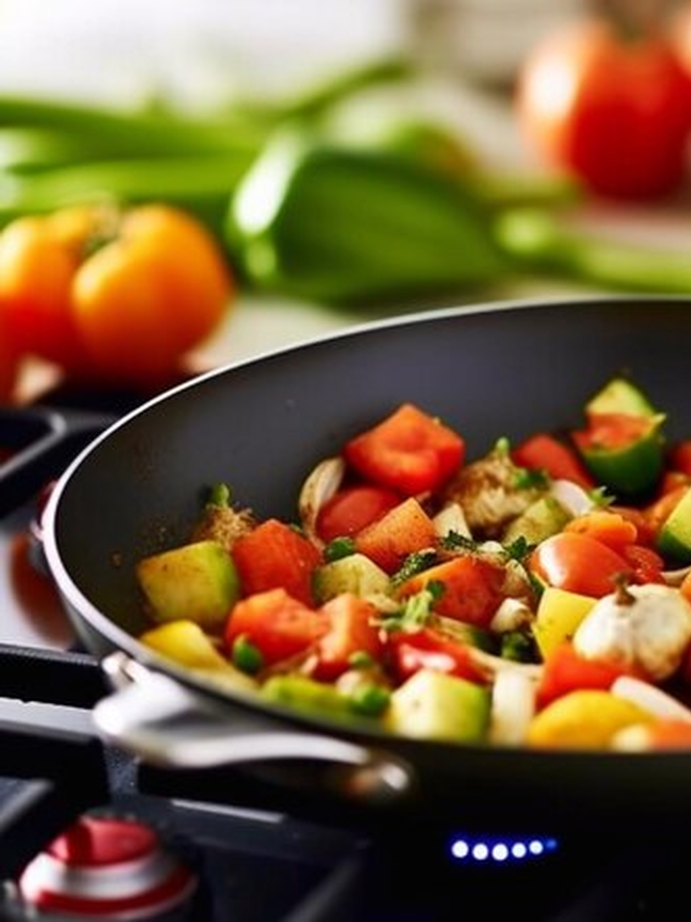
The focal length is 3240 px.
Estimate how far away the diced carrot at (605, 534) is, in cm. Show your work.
Opposite edges: (575, 518), (636, 543)
Actual size ≈ 1.8 cm
Size in the image = √((636 − 575)² + (543 − 518)²) = 66 px
Depth = focal length × actual size ÷ size in the image = 3240 × 1.8 ÷ 66 = 88.4 cm
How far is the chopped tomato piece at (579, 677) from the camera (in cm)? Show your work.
Opposite edges: (535, 696), (624, 671)
Actual size ≈ 2.3 cm
Size in the image = √((624 − 535)² + (696 − 671)²) = 92 px
Depth = focal length × actual size ÷ size in the image = 3240 × 2.3 ÷ 92 = 81.0 cm
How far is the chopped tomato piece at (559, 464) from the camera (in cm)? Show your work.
Opposite edges: (515, 448), (594, 484)
Actual size ≈ 2.6 cm
Size in the image = √((594 − 515)² + (484 − 448)²) = 87 px
Depth = focal length × actual size ÷ size in the image = 3240 × 2.6 ÷ 87 = 96.8 cm
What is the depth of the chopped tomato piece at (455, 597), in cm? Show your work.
Opposite edges: (409, 579), (498, 608)
Actual size ≈ 2.5 cm
Size in the image = √((498 − 409)² + (608 − 579)²) = 94 px
Depth = focal length × actual size ÷ size in the image = 3240 × 2.5 ÷ 94 = 86.2 cm
